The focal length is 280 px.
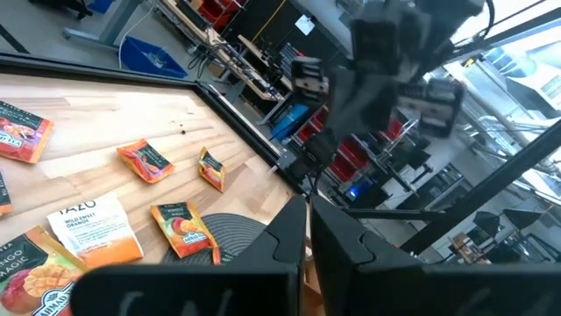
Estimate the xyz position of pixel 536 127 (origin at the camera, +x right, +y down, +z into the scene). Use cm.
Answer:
(364.1, -47.4, 402.2)

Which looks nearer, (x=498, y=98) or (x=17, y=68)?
(x=17, y=68)

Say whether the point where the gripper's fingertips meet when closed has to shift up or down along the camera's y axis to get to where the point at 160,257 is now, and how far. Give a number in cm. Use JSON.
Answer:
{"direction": "down", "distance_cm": 8.4}

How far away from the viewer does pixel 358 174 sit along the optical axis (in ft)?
14.59

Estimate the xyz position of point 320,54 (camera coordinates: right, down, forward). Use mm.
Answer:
(632, -1779, 4759)

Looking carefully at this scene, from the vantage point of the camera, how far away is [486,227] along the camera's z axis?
4749 millimetres

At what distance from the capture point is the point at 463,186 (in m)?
4.29

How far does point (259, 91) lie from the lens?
1982 millimetres

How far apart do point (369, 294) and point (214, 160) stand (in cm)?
50.9

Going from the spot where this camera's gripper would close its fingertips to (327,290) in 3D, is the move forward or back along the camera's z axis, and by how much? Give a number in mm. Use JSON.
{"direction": "back", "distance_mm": 27}

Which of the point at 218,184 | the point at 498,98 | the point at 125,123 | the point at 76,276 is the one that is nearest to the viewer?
the point at 76,276

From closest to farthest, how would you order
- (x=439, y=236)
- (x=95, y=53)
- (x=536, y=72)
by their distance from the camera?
(x=439, y=236)
(x=95, y=53)
(x=536, y=72)

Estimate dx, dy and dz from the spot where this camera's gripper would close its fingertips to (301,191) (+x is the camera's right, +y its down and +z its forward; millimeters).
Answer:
(42, 65, 662)

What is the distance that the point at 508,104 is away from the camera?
4.07 metres

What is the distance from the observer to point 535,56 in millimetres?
3547

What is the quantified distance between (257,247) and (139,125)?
456 mm

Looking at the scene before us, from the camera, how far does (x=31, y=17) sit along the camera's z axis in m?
2.10

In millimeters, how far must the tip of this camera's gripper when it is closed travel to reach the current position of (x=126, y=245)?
238

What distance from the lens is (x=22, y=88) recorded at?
333 millimetres

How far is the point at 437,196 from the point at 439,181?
231 millimetres

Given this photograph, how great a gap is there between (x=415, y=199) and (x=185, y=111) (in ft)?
14.60

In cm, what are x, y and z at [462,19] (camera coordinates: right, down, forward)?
(18.3, -14.4, 28.6)

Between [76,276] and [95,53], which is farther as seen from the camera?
[95,53]

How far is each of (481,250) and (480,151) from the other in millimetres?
1691

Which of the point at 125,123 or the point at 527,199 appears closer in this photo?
the point at 125,123

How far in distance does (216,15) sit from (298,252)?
17.458 ft

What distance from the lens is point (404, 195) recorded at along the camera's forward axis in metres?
4.26
